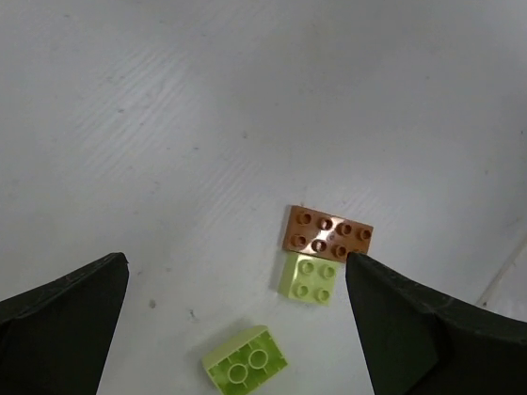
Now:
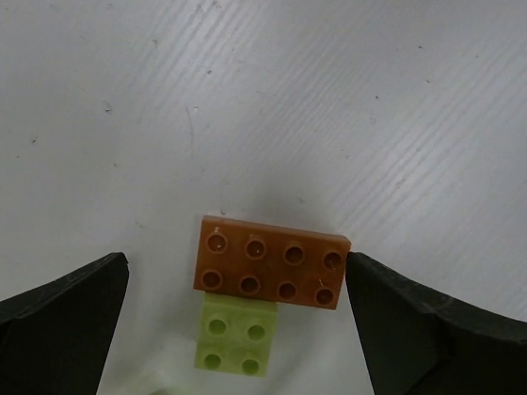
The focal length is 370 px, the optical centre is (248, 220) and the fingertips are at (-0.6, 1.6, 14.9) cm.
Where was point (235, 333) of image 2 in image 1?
[317, 272]
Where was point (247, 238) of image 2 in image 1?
[323, 218]
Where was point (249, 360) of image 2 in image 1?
[324, 291]
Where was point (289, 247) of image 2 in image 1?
[345, 224]
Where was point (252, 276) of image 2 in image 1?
[324, 241]
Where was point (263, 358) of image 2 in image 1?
[330, 290]
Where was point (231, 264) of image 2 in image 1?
[312, 232]
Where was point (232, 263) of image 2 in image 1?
[313, 232]
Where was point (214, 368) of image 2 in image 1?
[303, 295]
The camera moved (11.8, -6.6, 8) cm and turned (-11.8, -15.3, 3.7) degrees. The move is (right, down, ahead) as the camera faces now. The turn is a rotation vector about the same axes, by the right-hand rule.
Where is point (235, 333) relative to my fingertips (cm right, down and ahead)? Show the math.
In image 1: (317, 272)
Lens distortion: small
Without the rotation = (317, 272) rotated by (11.8, 15.3, -3.7) degrees = (428, 188)
Disparity in x = 428 - 235 = 193 px
Pixels from centre = 428 - 248 = 180 px
Depth = (focal length * move right - pixels from centre * move ahead) / disparity = (370 * 11.8 - 180 * 8) / 193 = (4366 - 1440) / 193 = 2926 / 193 = 15.2 cm
Right of the camera = (x - centre x) * depth / focal length = (235 - 248) * 15.2 / 370 = -0.5 cm
Down from the camera = (y - centre y) * depth / focal length = (333 - 220) * 15.2 / 370 = 4.6 cm
Offset = (right, down, depth) - fingertips = (-0.5, 4.6, 15.2) - (-0.6, 1.6, 14.9) = (0.1, 3.0, 0.3) cm
Between the fingers? no
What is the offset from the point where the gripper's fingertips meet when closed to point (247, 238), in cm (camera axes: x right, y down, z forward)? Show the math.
In image 1: (323, 218)
Lens distortion: small
Without the rotation = (323, 218) rotated by (11.8, 15.3, -3.7) degrees = (435, 127)
Disparity in x = 435 - 247 = 188 px
Pixels from centre = 435 - 248 = 187 px
Depth = (focal length * move right - pixels from centre * move ahead) / disparity = (370 * 11.8 - 187 * 8) / 188 = (4366 - 1496) / 188 = 2870 / 188 = 15.3 cm
Right of the camera = (x - centre x) * depth / focal length = (247 - 248) * 15.3 / 370 = 0.0 cm
Down from the camera = (y - centre y) * depth / focal length = (238 - 220) * 15.3 / 370 = 0.7 cm
Offset = (right, down, depth) - fingertips = (0.0, 0.7, 15.3) - (-0.6, 1.6, 14.9) = (0.6, -0.9, 0.4) cm
Between the fingers? maybe
